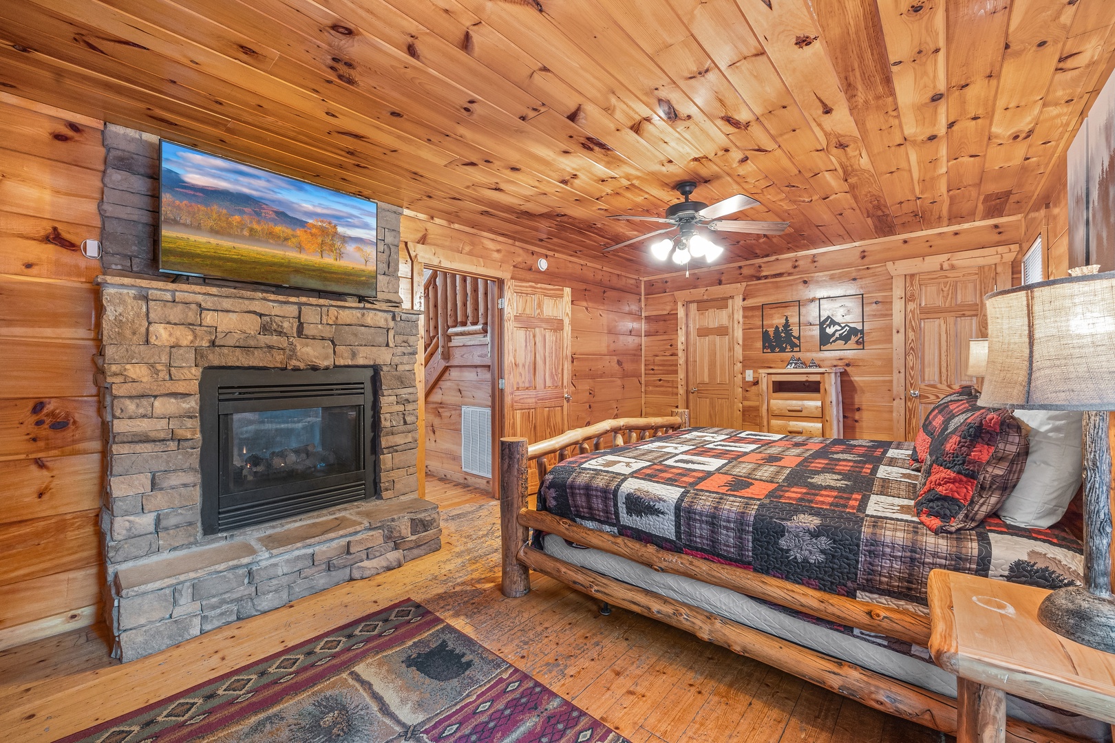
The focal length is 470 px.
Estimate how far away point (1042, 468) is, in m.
1.464
